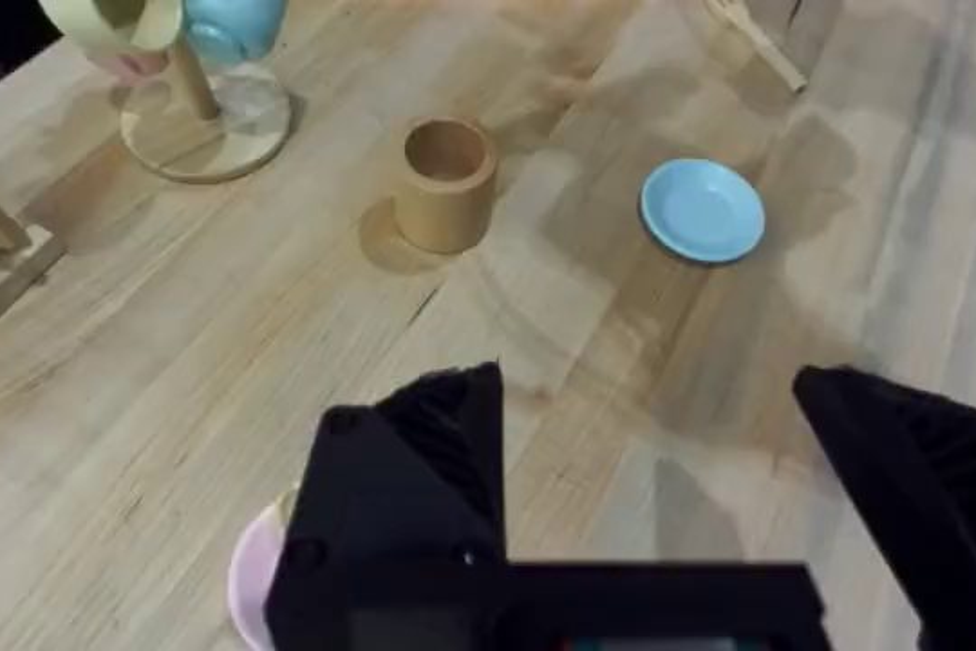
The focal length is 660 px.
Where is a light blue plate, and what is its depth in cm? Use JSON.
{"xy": [700, 201], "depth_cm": 42.4}
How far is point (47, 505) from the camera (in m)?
0.307
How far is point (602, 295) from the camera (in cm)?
38.9
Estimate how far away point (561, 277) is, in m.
0.393
